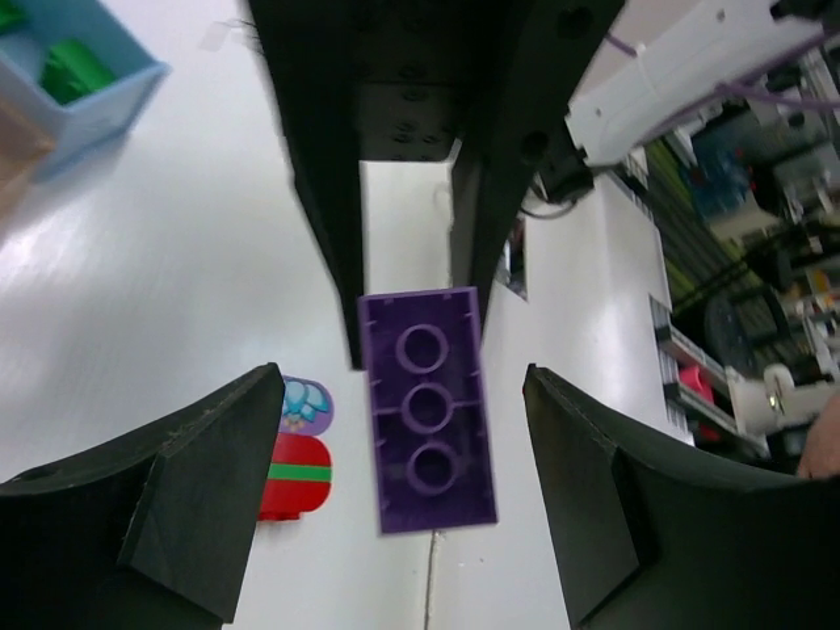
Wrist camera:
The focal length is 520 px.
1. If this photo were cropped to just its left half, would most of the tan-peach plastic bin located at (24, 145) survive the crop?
yes
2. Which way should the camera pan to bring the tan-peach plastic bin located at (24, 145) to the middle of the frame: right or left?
left
